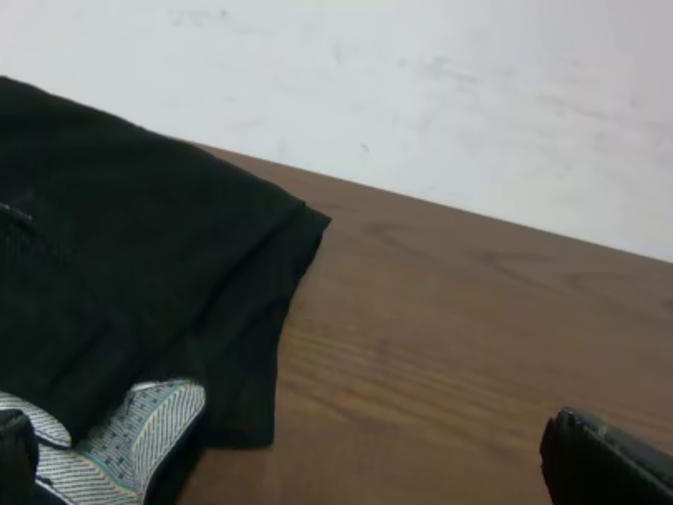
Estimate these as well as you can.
1. Does the spot at pixel [298, 502] or the spot at pixel [42, 474] sit farther from the camera?
The spot at pixel [298, 502]
2. So how far away from us is the spot at pixel [233, 153] in this picture?
59.4 centimetres
3. Estimate how far the spot at pixel [233, 153] lies from the spot at pixel [530, 78] in the physical scene.
31.6 centimetres
4. So how far away from us is the spot at pixel [474, 334] in this picture?
42.7 centimetres
5. Give an estimate of the distance between the spot at pixel [474, 334] and the spot at pixel [117, 137].
30.6 centimetres
6. Quick one: the spot at pixel [117, 137] or the spot at pixel [530, 78], which is farther out from the camera?
The spot at pixel [530, 78]
7. Give me the depth of the spot at pixel [670, 401].
42.2 centimetres
8. If you stretched a string from the spot at pixel [42, 474] straight to the spot at pixel [298, 502], how long would it be?
12.0 centimetres
